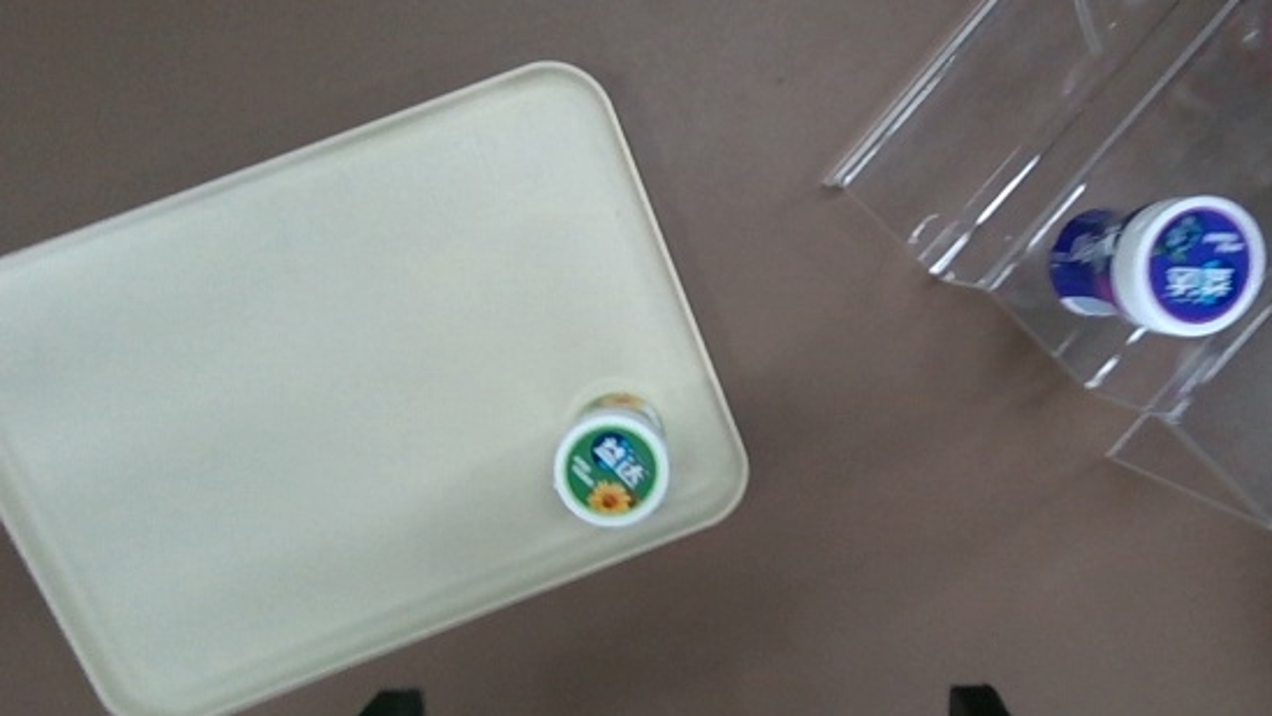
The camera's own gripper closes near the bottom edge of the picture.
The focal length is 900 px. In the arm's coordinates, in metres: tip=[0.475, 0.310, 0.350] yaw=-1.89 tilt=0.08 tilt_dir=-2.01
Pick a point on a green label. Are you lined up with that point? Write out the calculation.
Green label: at (610, 466)
Going straight down, the gripper lands at: (689, 398)
Offset right in the picture: about -0.037 m
Offset up in the picture: about -0.019 m
Picture right, in the arm's axes = (cos(yaw), sin(yaw)) = (cos(-1.89), sin(-1.89)) = (-0.314, -0.949)
Picture up, in the arm's axes = (-sin(yaw), cos(yaw)) = (0.949, -0.314)
Move = offset right * picture right + offset up * picture up = -0.037 * (-0.314, -0.949) + (-0.019) * (0.949, -0.314) = (-0.006, 0.041) m
Target = tip + move = (0.475, 0.310) + (-0.006, 0.041) = (0.469, 0.351) m
Distance to move = sqrt((-0.006)^2 + 0.041^2) = 0.041 m
Lined up (within 0.02 m)? 0.041 >= 0.02, so no
